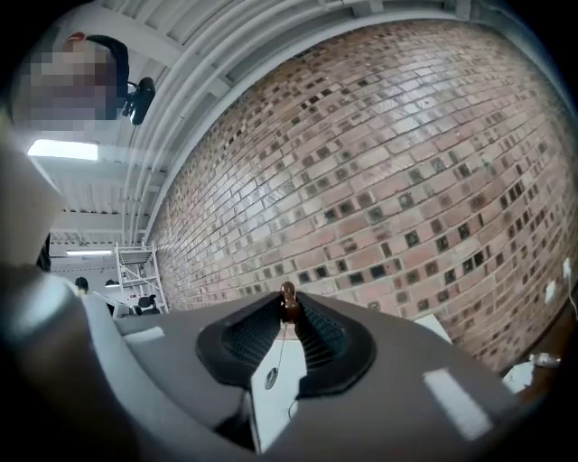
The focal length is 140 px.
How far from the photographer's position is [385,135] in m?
0.378

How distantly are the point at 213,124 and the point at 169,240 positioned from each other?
1.303 m

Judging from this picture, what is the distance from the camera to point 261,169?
24.70 inches

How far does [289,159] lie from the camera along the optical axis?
1.827ft

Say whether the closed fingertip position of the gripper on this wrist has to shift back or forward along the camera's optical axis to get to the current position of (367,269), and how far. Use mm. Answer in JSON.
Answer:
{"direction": "forward", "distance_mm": 307}

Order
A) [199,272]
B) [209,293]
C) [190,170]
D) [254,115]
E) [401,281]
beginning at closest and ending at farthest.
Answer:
[401,281] → [254,115] → [209,293] → [199,272] → [190,170]

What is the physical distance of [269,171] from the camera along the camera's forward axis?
604 millimetres

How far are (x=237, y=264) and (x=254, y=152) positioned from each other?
0.603 m

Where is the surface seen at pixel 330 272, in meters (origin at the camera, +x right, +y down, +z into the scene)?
(0.149, 0.162, 0.470)

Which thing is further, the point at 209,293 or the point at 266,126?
the point at 209,293

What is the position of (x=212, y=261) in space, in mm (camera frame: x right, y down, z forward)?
(-503, 215, 809)

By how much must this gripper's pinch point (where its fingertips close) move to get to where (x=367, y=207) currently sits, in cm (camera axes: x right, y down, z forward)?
(26.4, -12.4, 31.2)

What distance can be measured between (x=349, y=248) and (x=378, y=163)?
0.312 m

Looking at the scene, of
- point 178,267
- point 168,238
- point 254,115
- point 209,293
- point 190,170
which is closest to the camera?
point 254,115

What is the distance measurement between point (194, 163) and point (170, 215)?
0.714m

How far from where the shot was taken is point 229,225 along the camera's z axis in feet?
2.378

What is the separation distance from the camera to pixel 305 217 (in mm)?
520

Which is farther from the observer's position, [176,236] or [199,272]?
[176,236]

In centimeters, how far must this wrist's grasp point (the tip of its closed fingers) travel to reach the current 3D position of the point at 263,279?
55.4

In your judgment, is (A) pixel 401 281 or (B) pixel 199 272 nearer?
(A) pixel 401 281

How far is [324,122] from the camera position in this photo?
48.3 cm

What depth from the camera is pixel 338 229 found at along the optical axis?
0.463 meters

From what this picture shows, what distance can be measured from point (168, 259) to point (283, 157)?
173.0 centimetres

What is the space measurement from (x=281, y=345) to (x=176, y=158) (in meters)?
2.069

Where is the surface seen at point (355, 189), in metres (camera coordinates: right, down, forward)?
(0.226, -0.136, 0.436)

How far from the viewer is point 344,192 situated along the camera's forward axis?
453 mm

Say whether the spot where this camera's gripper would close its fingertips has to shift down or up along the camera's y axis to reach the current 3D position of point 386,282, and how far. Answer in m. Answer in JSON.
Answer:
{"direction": "down", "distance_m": 0.129}
